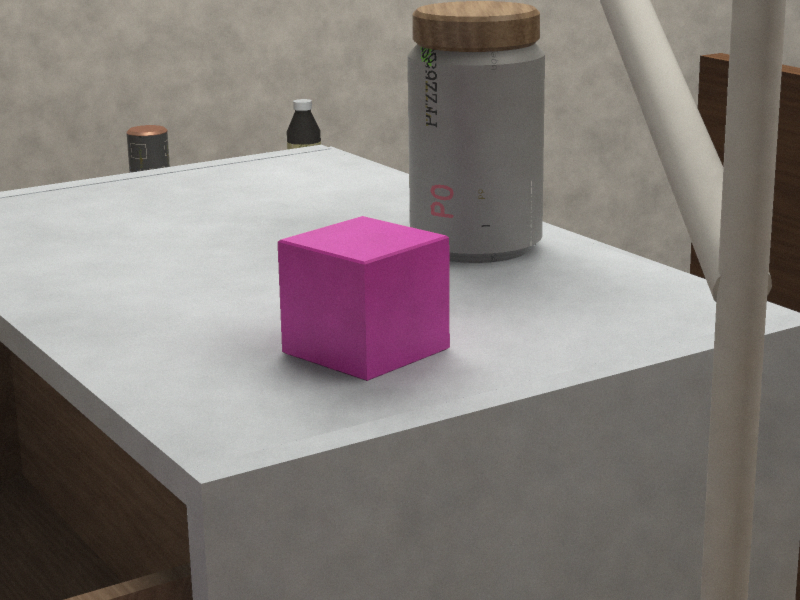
The jar at [477, 127] is it farther from camera than the block at [364, 296]?

Yes.

i need the depth for the spot at [557, 412]
Roughly is fine.

Around 21 inches.

Give me the direct distance from the jar at [477, 127] to the block at [364, 296]. Roughly is fine.

Around 6 inches.

